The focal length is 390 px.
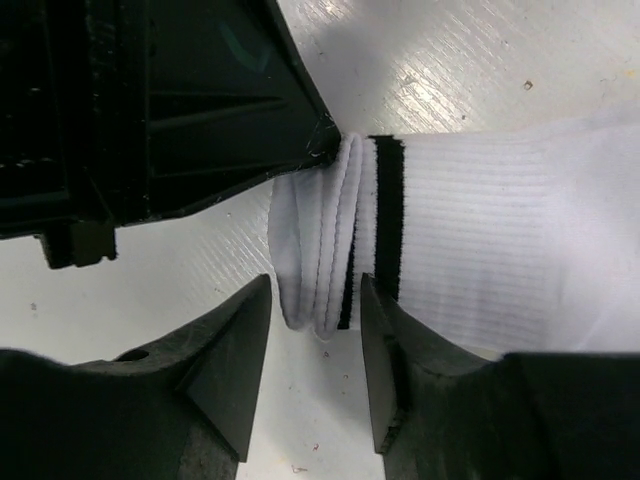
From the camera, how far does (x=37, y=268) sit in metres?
0.204

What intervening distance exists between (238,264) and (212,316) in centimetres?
7.0

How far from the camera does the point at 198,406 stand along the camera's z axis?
69 millimetres

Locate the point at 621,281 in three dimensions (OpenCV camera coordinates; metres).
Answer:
(0.099, 0.015, 0.132)

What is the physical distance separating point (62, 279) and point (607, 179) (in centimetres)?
24.4

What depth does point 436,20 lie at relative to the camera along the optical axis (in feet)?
0.455

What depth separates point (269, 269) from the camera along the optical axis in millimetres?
167

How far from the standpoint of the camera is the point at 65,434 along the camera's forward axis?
0.133ft

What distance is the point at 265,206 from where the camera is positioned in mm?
164

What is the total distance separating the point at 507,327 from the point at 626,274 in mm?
42

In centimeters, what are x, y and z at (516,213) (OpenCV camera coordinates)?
(6.6, -0.9, 13.8)

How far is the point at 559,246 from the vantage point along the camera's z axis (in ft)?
0.443

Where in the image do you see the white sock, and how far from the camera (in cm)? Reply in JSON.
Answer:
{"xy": [480, 221], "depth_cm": 14.1}

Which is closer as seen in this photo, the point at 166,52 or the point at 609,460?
the point at 609,460

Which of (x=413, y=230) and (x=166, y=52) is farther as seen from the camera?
(x=413, y=230)

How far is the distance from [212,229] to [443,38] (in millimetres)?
119

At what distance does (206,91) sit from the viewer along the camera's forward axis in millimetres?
95

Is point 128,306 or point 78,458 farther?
point 128,306
